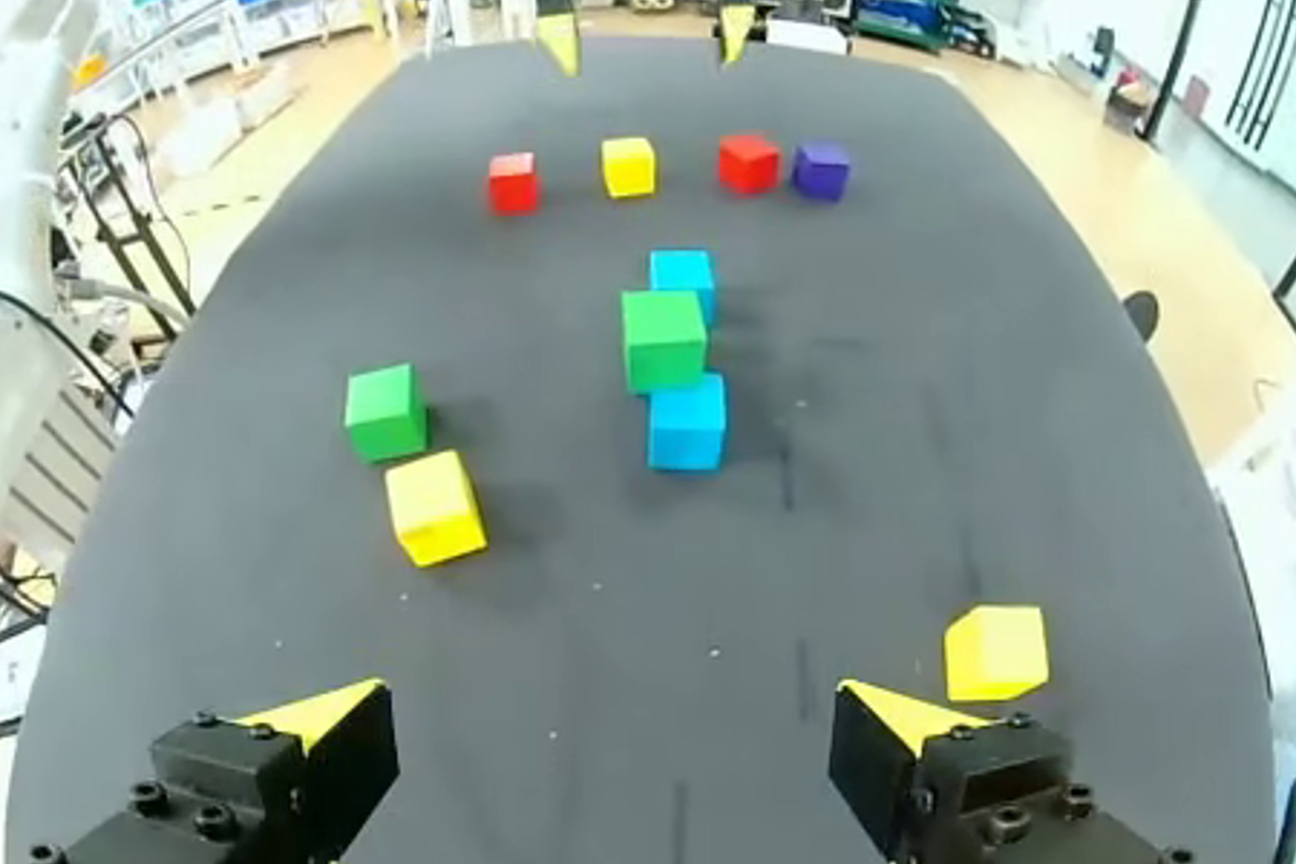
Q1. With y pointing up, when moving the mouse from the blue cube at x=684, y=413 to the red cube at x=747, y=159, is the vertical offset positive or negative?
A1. positive

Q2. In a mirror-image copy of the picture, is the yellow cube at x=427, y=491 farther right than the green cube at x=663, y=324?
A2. yes

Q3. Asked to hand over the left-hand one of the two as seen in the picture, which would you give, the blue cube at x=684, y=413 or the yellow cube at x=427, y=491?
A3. the yellow cube

